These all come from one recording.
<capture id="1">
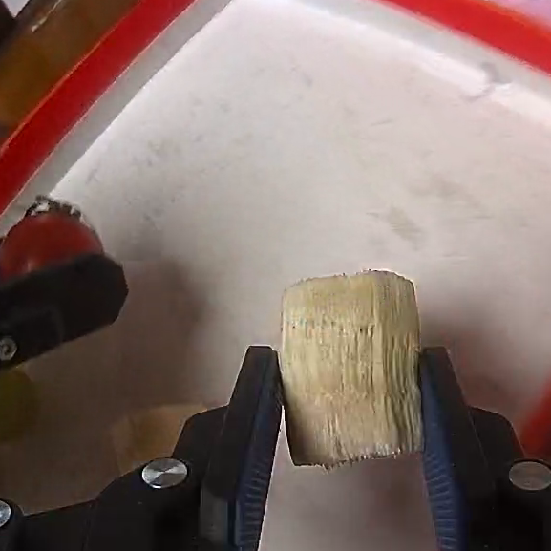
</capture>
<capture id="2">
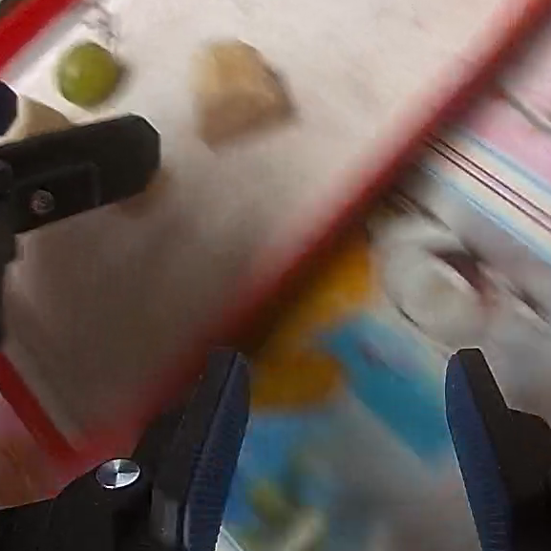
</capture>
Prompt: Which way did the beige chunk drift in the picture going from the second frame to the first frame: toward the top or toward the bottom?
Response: toward the bottom

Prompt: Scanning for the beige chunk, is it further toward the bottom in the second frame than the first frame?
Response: no

